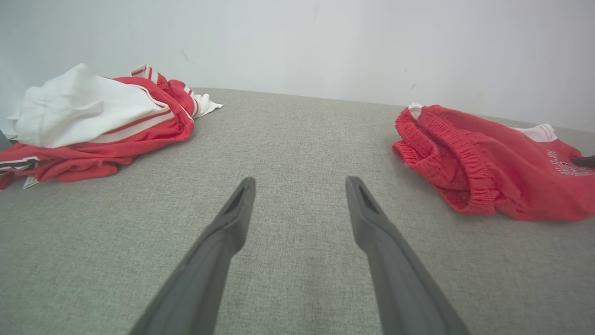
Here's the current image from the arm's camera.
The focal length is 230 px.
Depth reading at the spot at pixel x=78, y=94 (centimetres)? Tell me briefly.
Around 21.4 cm.
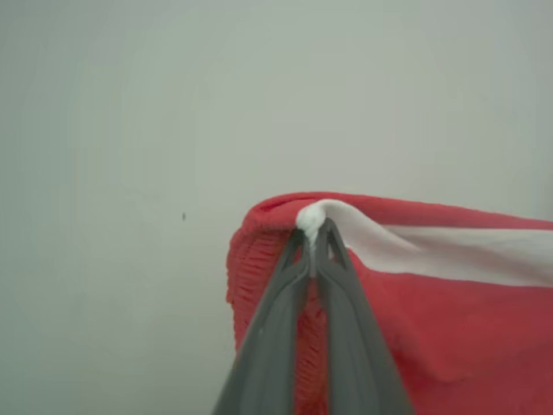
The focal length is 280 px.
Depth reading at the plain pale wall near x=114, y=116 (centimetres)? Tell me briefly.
Around 30.3 cm.
